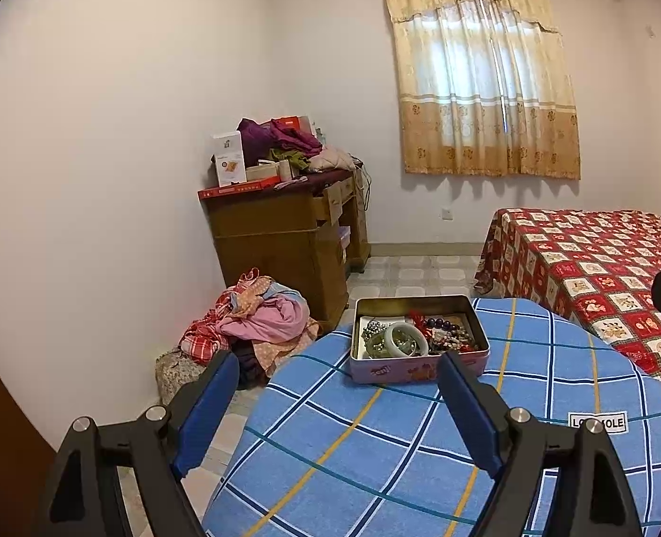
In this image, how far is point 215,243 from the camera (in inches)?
56.54

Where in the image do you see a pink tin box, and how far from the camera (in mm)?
(421, 368), 365 mm

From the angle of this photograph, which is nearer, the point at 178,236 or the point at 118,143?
the point at 118,143

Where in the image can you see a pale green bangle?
(404, 340)

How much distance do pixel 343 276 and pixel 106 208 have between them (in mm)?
1257

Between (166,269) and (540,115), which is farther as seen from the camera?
(540,115)

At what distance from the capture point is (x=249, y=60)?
1579 mm

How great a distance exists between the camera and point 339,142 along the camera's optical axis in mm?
2161

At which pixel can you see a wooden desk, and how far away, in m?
(282,233), 1.307 m

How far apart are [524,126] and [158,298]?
2496 mm

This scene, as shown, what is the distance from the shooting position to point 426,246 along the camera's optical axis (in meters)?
2.315

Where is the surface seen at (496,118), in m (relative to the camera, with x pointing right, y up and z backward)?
(1.210, 1.115, -1.681)

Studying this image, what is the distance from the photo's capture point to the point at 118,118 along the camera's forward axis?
78.3cm

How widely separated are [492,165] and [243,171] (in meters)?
1.736

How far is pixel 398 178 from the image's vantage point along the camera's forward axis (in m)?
2.166

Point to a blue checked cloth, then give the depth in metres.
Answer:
(381, 460), 0.265 metres

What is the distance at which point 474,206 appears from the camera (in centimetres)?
207.7

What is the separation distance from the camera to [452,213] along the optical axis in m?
2.157

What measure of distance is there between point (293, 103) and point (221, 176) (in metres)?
1.264

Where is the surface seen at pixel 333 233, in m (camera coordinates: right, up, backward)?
(0.015, 0.177, -1.458)

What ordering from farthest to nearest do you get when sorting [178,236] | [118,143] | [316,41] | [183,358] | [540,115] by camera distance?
[316,41] → [540,115] → [178,236] → [183,358] → [118,143]
